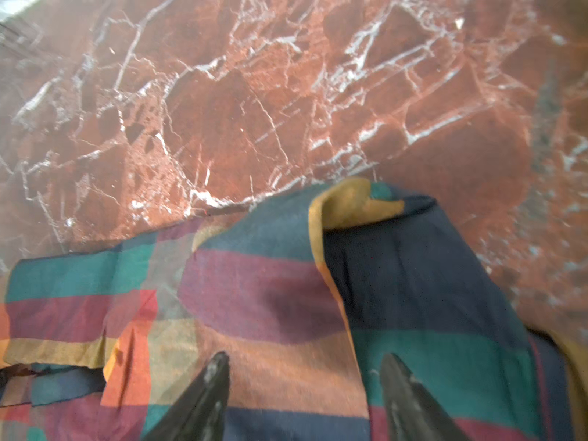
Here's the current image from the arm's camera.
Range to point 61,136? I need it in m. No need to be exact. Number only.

0.33

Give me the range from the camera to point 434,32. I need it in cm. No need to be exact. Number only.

16

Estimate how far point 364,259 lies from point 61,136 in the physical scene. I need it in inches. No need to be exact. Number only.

16

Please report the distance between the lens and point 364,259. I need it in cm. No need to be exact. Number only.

14

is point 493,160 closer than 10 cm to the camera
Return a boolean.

false

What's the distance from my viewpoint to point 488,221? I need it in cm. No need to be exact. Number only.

13

